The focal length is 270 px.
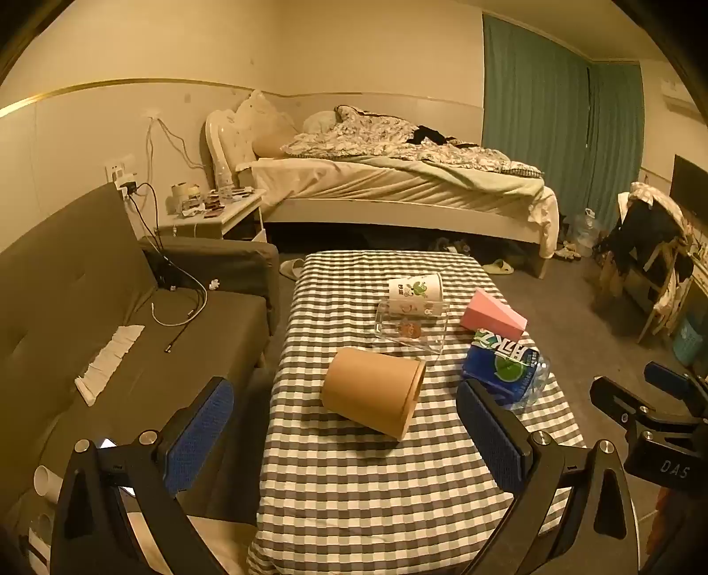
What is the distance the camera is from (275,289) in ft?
2.92

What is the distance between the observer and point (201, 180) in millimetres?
1294

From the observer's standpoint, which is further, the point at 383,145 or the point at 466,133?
the point at 466,133

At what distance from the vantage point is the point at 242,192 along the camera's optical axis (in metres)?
1.20

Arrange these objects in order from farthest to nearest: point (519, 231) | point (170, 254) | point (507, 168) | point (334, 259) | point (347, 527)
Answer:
1. point (519, 231)
2. point (507, 168)
3. point (170, 254)
4. point (334, 259)
5. point (347, 527)

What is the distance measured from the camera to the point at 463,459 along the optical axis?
239 mm

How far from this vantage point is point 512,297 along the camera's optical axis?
4.452 ft

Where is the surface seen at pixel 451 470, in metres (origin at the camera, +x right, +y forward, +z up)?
(0.112, 0.231, -0.176)

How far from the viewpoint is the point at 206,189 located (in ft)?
4.49

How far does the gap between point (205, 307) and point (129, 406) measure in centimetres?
39.5

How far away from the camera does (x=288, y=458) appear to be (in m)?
0.25

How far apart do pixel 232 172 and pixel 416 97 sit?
2.05m

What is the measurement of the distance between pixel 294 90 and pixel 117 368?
2.90 metres

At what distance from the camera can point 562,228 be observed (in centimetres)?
241.4

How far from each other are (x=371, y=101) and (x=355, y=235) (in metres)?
1.70

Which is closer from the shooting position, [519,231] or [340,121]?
[519,231]

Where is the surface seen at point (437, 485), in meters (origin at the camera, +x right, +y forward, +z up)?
(0.095, 0.219, -0.185)

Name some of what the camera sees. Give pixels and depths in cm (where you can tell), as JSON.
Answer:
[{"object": "white printed paper cup", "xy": [416, 287], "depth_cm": 39.9}, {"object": "clear glass", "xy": [409, 325]}, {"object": "pink cup", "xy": [492, 315], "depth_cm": 35.6}, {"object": "grey-and-white checked table", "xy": [354, 477], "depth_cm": 23.1}, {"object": "bed", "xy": [398, 177], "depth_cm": 132.3}, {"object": "dark sofa", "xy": [110, 318], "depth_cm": 64.4}]
